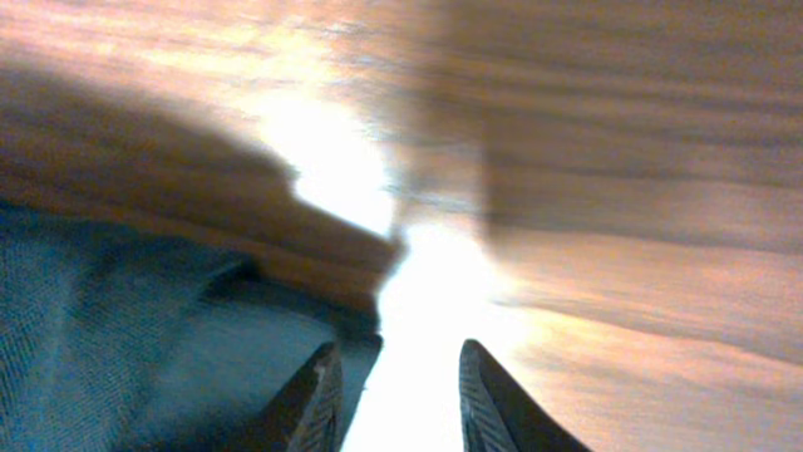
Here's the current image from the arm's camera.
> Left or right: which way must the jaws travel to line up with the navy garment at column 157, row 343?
left
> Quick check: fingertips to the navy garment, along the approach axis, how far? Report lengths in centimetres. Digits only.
2.2
